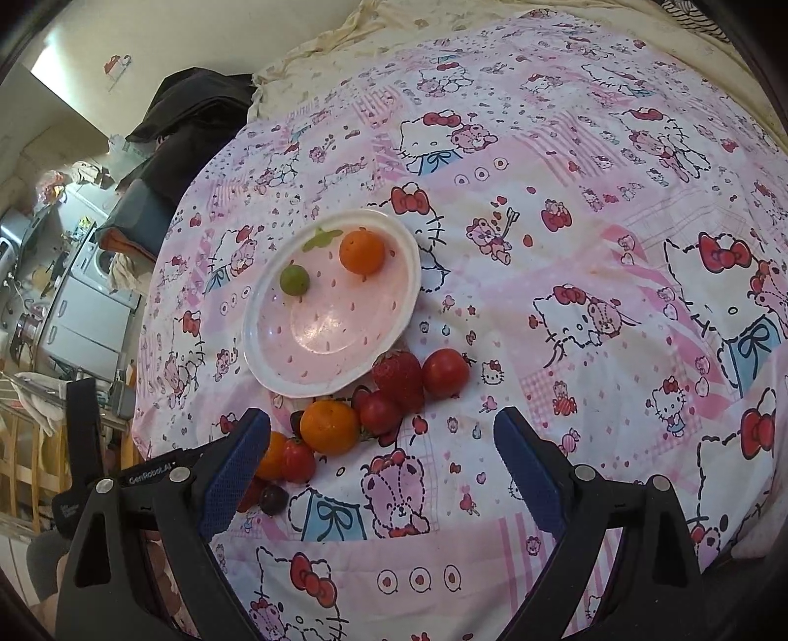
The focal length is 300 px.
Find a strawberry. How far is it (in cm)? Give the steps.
Pixel: (395, 370)
Opposite edges: (393, 350), (401, 407)
Span in pixels = √((401 − 393)² + (407 − 350)²) = 58 px
Real span ≈ 3.9 cm
Distance from the camera = focal length × real span ÷ span in pixels = 300 × 3.9 ÷ 58 = 20.2 cm
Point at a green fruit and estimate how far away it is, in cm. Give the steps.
Pixel: (294, 279)
Opposite edges: (294, 264), (294, 296)
Span in pixels = 296 − 264 = 32 px
Real span ≈ 3.3 cm
Distance from the camera = focal length × real span ÷ span in pixels = 300 × 3.3 ÷ 32 = 30.9 cm
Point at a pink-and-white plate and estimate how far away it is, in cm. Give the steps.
Pixel: (308, 345)
Opposite edges: (259, 381), (401, 223)
Span in pixels = √((401 − 259)² + (381 − 223)²) = 212 px
Real span ≈ 19.5 cm
Distance from the camera = focal length × real span ÷ span in pixels = 300 × 19.5 ÷ 212 = 27.6 cm
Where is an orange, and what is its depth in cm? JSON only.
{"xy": [329, 423], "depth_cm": 20.7}
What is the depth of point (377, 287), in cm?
27.9
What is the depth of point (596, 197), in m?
0.187
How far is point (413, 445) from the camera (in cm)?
19.3
